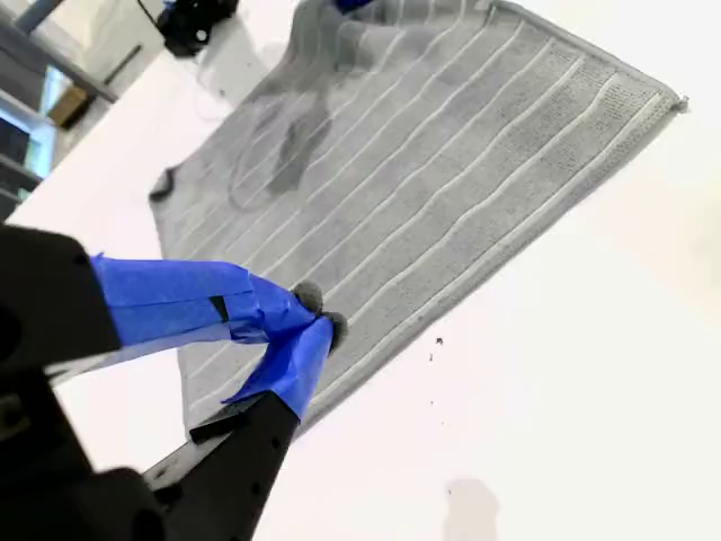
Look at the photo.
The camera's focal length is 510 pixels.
Question: How much distance separates the camera from the point at (229,135)? (in cm) Just the number.
Answer: 40.1

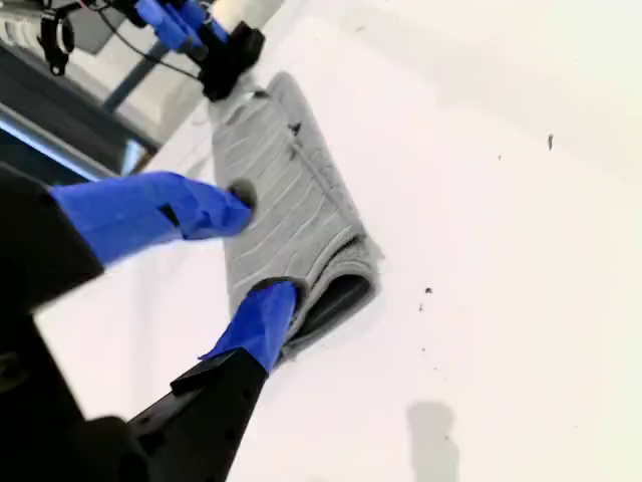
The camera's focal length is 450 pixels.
Question: How much distance separates the camera from the point at (482,331)? (in cm) Just the number.
Answer: 17.1

